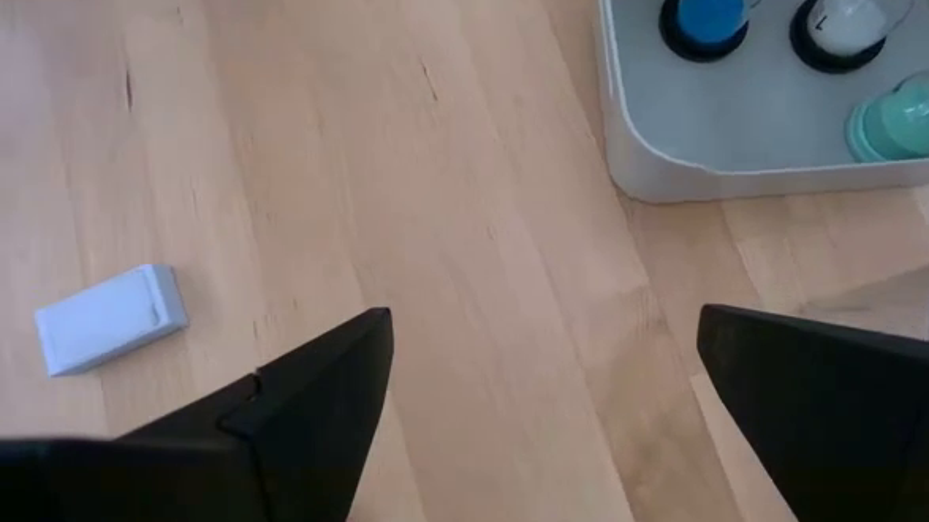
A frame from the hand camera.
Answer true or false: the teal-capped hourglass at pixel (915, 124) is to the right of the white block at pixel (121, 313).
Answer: true
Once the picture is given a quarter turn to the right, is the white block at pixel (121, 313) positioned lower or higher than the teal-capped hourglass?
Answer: higher
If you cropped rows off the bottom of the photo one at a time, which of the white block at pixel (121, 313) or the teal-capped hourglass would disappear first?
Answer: the white block
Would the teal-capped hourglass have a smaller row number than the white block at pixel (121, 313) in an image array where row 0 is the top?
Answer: yes
